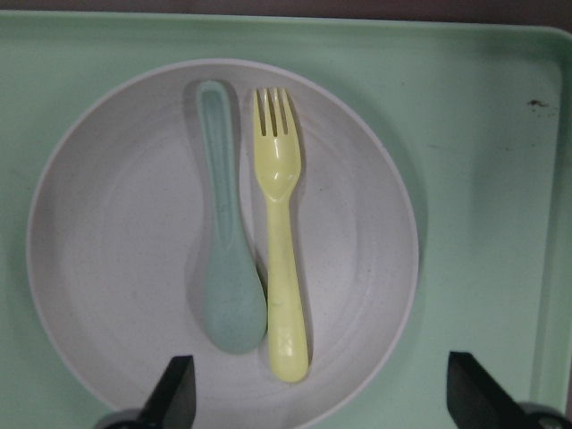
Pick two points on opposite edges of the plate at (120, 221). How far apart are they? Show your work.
True size ~ 19.7 cm
Opposite edges: (27, 243), (416, 243)
Apparent size = 416 - 27 = 389 px
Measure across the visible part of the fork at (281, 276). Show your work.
True size ~ 16.1 cm
Opposite edges: (274, 88), (286, 381)
Apparent size = sqrt((286 - 274)**2 + (381 - 88)**2) = 293 px
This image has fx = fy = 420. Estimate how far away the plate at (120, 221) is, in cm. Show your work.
Distance from the camera = focal length * true size / apparent size = 420 * 19.7 / 389 = 21.3 cm
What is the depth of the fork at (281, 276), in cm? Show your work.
Distance from the camera = focal length * true size / apparent size = 420 * 16.1 / 293 = 23.1 cm
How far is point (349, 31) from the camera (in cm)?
22.2
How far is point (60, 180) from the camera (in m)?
0.211
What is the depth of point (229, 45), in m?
0.222
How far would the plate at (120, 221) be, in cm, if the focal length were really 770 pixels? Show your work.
Distance from the camera = focal length * true size / apparent size = 770 * 19.7 / 389 = 39.0 cm
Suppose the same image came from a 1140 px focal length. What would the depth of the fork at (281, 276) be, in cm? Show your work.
Distance from the camera = focal length * true size / apparent size = 1140 * 16.1 / 293 = 62.6 cm
